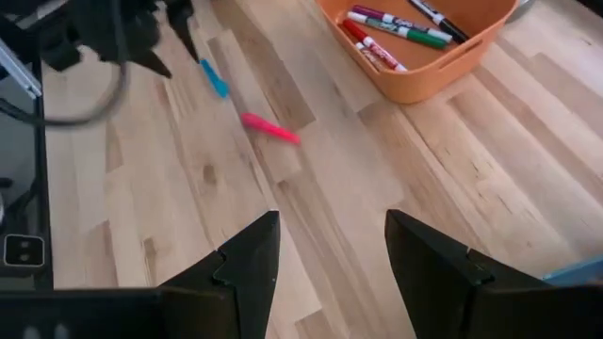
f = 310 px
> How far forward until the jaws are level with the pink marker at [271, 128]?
Still 11.0 in.
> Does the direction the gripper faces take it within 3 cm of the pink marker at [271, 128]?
no
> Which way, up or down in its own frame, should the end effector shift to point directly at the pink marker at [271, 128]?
The gripper should go down.
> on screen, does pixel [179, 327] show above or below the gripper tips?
In the camera image, pixel [179, 327] is below the gripper tips.
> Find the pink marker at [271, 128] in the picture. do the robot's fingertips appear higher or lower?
In the picture, the robot's fingertips appear lower than the pink marker at [271, 128].
